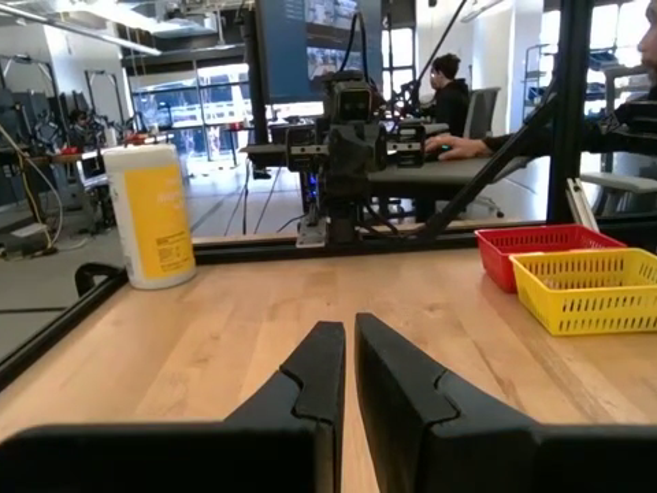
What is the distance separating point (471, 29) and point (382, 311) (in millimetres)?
5740

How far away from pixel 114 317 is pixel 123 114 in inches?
195.43

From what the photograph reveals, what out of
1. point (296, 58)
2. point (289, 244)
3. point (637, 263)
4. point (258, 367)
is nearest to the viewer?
point (258, 367)

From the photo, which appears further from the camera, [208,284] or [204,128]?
[204,128]

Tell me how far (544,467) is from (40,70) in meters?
5.79

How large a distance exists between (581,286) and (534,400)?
241mm

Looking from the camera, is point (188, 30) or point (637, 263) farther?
point (188, 30)

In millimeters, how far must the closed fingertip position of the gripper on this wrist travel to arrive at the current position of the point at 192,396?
354

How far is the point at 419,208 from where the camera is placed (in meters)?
1.26

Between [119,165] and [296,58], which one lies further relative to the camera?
[296,58]

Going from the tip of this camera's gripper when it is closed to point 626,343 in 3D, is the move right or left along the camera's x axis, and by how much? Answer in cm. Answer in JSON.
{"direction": "right", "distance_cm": 29.3}

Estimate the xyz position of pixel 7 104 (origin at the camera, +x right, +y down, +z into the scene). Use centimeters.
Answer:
(-306.1, -135.1, 402.9)

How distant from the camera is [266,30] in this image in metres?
1.23

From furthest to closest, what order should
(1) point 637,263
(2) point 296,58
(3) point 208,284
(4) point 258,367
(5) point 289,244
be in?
1. (2) point 296,58
2. (5) point 289,244
3. (3) point 208,284
4. (1) point 637,263
5. (4) point 258,367

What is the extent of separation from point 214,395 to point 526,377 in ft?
0.96

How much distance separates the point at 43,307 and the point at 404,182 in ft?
8.75

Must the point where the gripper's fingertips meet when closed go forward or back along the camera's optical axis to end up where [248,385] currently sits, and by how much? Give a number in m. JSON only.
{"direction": "forward", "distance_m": 0.315}

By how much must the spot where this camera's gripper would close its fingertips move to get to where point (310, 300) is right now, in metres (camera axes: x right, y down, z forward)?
(-0.030, 0.053, 0.493)

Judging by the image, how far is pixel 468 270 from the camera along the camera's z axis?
0.67 m

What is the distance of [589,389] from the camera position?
39.6 cm

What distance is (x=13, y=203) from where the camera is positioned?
4.41 meters

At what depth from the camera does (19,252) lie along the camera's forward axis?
4033 mm

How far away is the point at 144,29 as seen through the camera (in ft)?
16.03

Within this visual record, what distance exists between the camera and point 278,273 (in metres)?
0.71

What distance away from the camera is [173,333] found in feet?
1.76

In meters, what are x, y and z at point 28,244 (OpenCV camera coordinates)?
(-2.898, -0.020, 4.081)

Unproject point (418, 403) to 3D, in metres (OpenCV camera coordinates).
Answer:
(0.013, 0.023, 0.065)
